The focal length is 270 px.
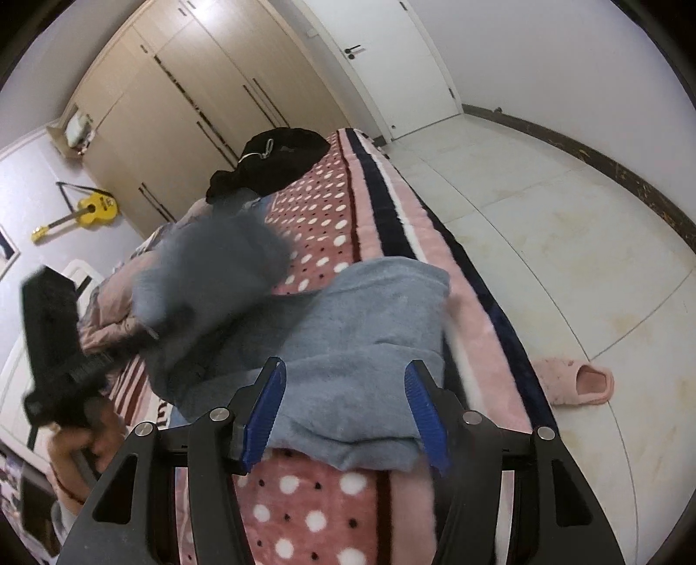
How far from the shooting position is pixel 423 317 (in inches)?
7.16

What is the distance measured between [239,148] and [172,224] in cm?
94.9

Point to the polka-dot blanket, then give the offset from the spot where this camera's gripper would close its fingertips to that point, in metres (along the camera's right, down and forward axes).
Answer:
(322, 243), offset (-0.030, -0.116, 0.271)

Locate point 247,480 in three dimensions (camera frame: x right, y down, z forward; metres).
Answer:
(-0.088, 0.173, 0.195)

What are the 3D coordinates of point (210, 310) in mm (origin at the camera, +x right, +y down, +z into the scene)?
(-110, 13, 208)

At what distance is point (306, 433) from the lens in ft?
0.517

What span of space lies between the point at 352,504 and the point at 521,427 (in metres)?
0.123

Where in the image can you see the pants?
(366, 330)

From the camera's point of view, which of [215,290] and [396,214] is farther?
[396,214]

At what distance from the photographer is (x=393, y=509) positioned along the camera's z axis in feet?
0.416

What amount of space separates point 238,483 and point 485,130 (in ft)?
7.432

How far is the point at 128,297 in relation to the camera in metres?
0.799

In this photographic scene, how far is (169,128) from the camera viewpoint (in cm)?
143.1

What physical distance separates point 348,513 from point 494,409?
0.398ft

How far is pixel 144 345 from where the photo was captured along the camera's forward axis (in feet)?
0.559

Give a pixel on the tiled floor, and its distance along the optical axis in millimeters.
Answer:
(543,226), 783 millimeters

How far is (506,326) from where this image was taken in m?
0.192

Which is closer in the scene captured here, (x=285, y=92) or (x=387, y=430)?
(x=387, y=430)

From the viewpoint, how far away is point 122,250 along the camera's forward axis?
1.811 metres

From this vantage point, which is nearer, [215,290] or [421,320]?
[421,320]
